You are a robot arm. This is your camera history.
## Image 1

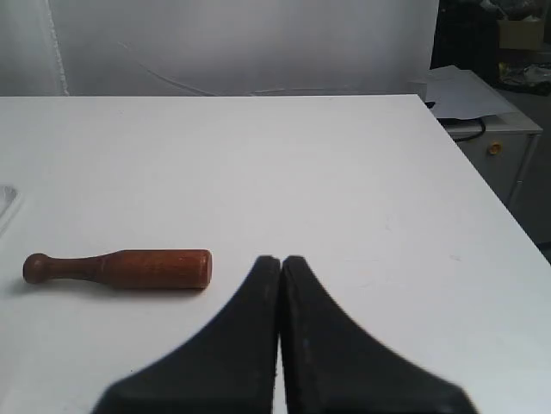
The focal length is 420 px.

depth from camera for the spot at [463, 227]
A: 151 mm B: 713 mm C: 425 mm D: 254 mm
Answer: C
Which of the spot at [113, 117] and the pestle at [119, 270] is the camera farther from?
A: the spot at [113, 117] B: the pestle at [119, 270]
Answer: A
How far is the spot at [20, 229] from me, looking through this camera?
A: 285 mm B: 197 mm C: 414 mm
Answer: C
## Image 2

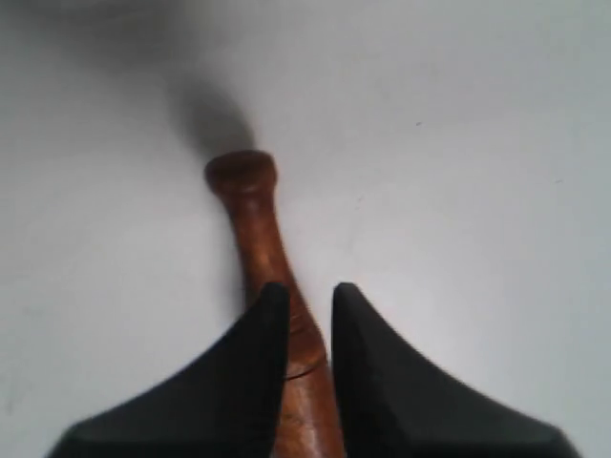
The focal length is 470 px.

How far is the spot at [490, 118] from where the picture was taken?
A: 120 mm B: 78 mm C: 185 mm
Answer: C
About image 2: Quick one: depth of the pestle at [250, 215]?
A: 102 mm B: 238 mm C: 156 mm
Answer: C
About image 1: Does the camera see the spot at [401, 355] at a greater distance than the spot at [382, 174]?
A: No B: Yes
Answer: A
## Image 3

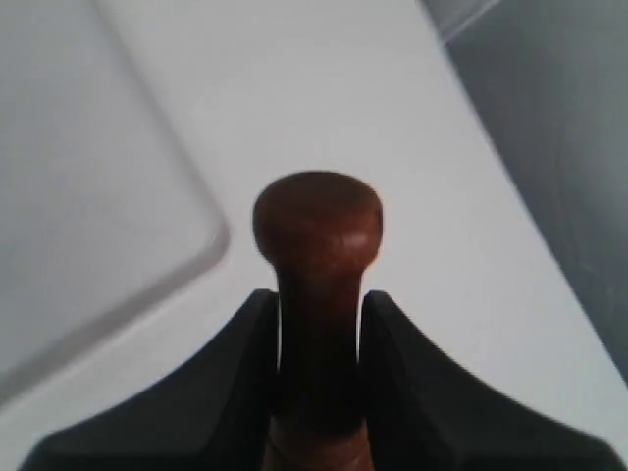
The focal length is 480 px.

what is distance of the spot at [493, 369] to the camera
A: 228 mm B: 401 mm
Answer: B
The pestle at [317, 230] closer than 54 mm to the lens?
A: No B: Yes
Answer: A
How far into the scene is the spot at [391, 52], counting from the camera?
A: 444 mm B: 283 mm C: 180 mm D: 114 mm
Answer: A
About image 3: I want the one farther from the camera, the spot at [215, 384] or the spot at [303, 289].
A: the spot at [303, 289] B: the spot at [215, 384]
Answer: A
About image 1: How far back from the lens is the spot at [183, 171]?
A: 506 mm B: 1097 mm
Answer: A
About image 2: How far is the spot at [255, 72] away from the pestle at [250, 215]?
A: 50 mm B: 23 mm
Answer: A
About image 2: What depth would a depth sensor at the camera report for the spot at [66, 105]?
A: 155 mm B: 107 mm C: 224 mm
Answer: A
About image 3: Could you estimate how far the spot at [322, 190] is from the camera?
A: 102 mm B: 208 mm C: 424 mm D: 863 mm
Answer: A
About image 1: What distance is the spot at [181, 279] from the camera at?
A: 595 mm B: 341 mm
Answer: B
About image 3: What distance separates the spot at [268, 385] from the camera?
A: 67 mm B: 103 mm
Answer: B
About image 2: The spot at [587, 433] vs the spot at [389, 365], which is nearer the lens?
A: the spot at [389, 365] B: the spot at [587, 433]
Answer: A
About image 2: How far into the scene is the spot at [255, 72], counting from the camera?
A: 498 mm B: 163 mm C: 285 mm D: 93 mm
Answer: B
